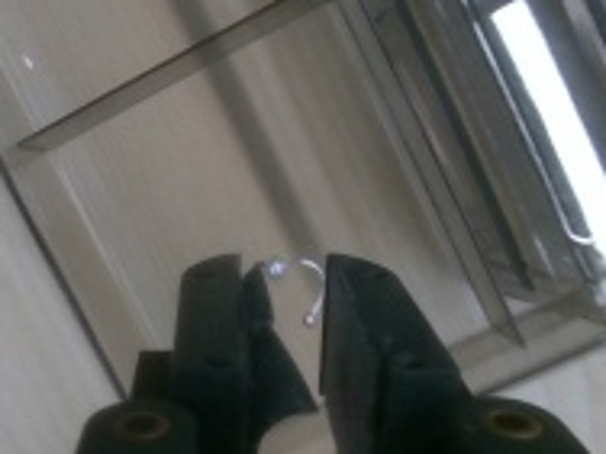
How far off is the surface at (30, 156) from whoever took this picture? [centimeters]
20.0 centimeters from the camera.
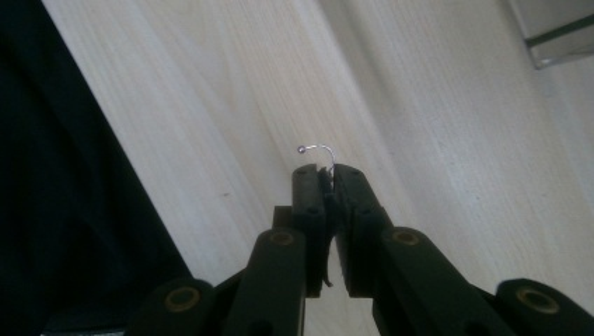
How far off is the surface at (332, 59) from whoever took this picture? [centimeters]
14.2 centimeters from the camera.
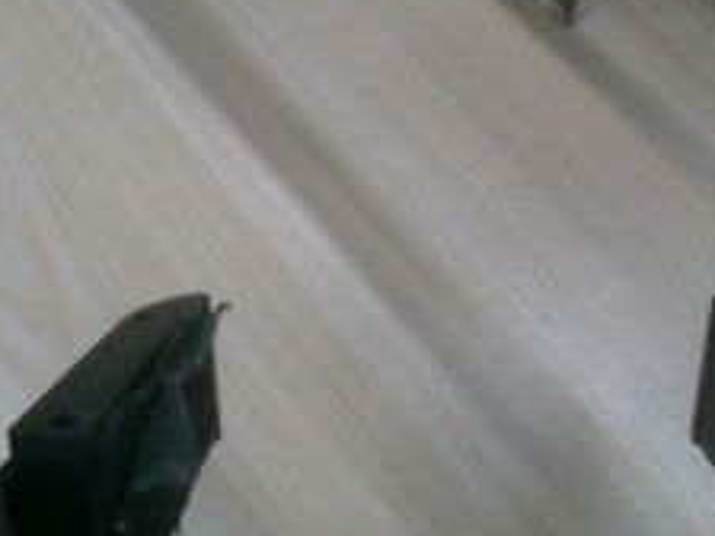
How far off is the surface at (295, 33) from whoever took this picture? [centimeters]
16.8 centimeters from the camera.
